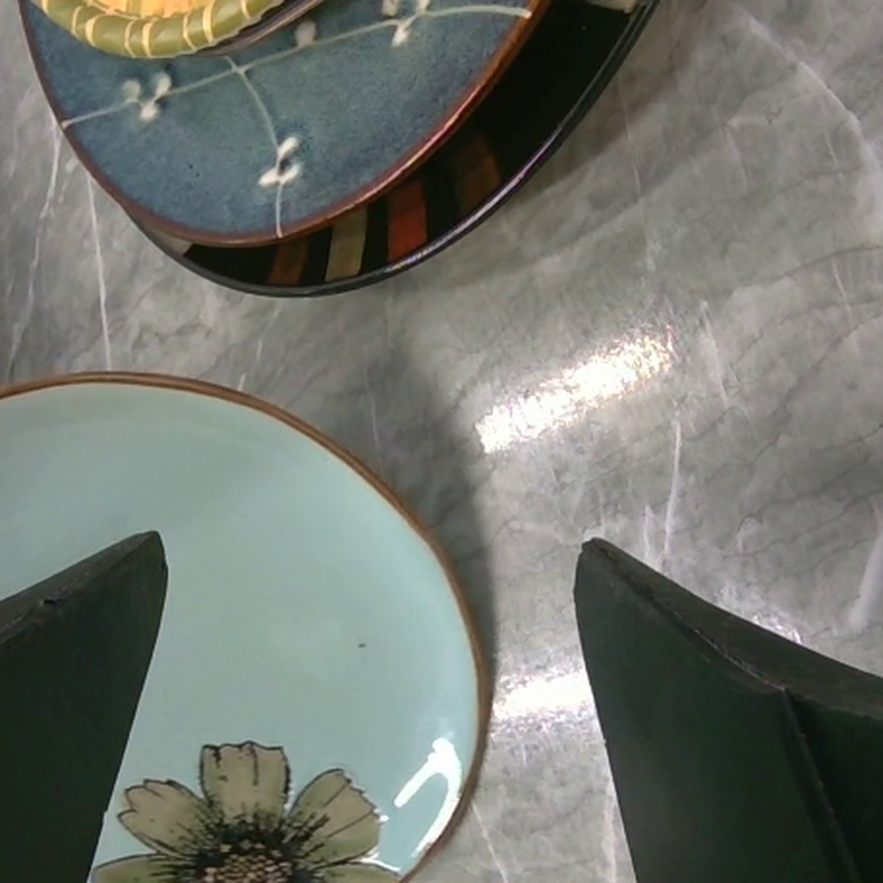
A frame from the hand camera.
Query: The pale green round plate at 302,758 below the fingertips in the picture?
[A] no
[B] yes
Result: B
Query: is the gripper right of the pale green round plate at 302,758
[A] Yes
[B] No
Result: A
